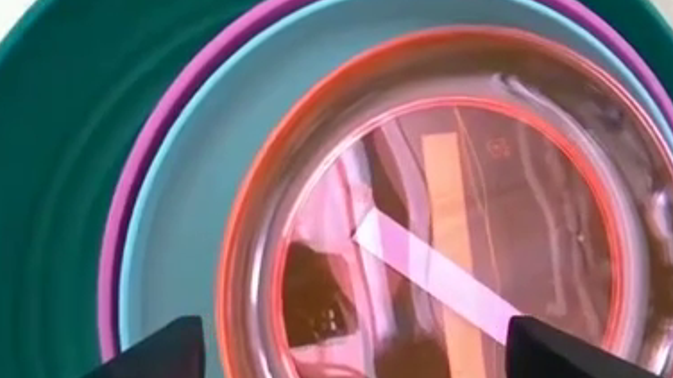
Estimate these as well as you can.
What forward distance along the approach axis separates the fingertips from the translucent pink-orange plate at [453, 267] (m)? 0.067
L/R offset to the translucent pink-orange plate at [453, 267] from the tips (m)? 0.032 to the right
